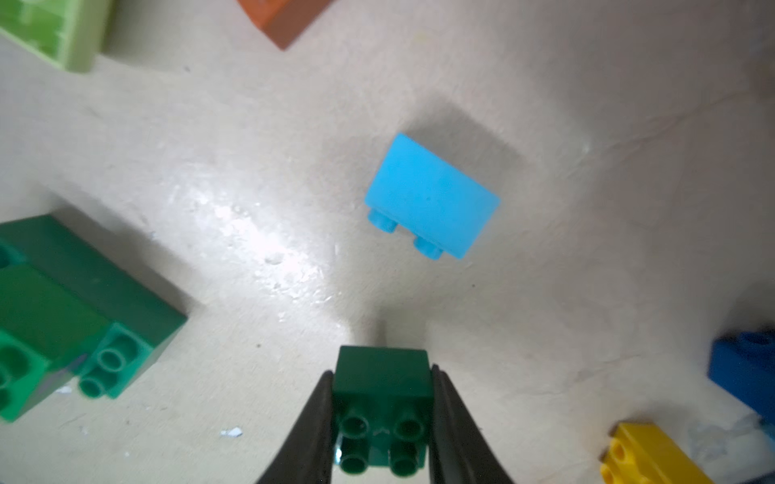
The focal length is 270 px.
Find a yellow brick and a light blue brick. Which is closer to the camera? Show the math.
Yellow brick: at (654, 454), depth ≈ 11.9 cm
Light blue brick: at (432, 195), depth ≈ 7.2 cm
Comparison: 7.2 < 11.9
Closer to the camera: light blue brick
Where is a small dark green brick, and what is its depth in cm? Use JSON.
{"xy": [382, 402], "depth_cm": 8.4}
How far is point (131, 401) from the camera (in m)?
0.130
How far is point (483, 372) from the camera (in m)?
0.126
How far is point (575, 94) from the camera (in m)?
0.094
